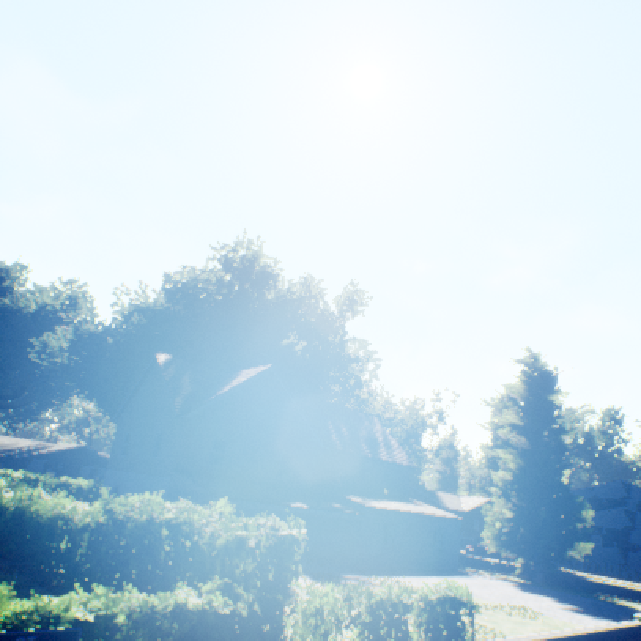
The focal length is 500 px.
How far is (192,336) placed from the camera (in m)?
45.0

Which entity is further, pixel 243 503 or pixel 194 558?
pixel 243 503

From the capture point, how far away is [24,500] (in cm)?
1871

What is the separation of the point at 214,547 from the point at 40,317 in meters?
58.9

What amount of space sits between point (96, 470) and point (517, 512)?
46663 millimetres

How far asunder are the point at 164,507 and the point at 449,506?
2365 inches

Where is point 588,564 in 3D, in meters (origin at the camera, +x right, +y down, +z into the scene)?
(24.73, 22.78, 44.27)

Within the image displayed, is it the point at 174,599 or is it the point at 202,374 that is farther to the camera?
the point at 202,374

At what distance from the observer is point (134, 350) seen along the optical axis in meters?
44.7

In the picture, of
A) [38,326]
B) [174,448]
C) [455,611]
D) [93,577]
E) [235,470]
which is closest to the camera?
[455,611]

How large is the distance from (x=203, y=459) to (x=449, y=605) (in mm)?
19886

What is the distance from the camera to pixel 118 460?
110 feet

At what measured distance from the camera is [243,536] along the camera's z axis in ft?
31.0

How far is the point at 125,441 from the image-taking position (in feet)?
110

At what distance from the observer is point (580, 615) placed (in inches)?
839

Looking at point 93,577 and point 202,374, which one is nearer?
point 93,577

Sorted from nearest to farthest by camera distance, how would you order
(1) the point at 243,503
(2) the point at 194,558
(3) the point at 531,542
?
(2) the point at 194,558
(1) the point at 243,503
(3) the point at 531,542

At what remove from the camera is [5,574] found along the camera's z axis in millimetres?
15078

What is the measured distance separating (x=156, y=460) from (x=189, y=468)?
99.7 inches

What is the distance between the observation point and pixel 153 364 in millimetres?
33718

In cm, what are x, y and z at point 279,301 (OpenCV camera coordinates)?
(-400, -150, 5021)

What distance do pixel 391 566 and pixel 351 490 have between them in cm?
578

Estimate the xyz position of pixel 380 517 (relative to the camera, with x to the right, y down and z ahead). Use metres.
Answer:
(3.68, 12.25, 29.92)
